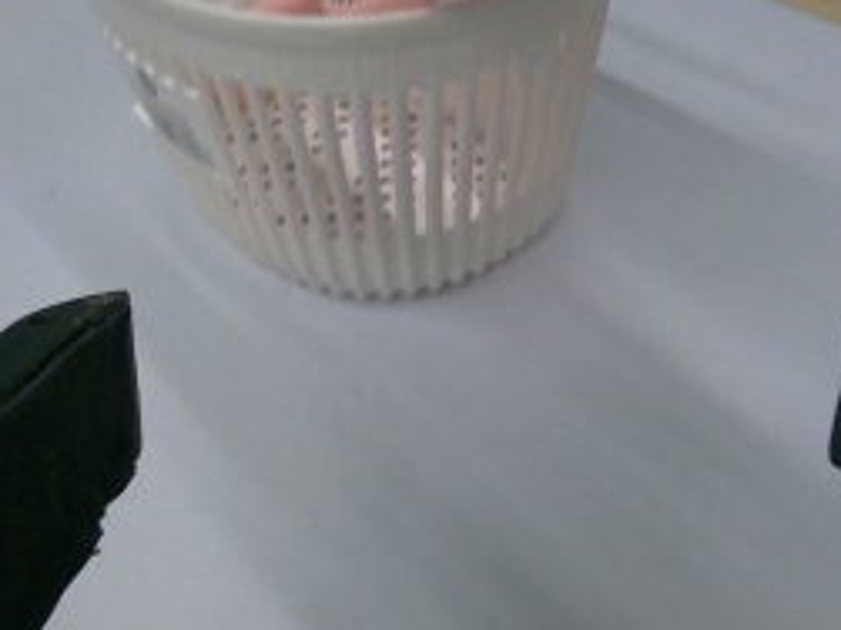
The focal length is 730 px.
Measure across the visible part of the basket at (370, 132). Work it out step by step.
True size ≈ 12.3 cm
Edge pixels: (119, 57), (583, 100)
Size in pixels = √((583 - 119)² + (100 - 57)²) = 466 px
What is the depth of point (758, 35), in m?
0.297
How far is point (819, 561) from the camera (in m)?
0.169
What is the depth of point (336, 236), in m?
0.202
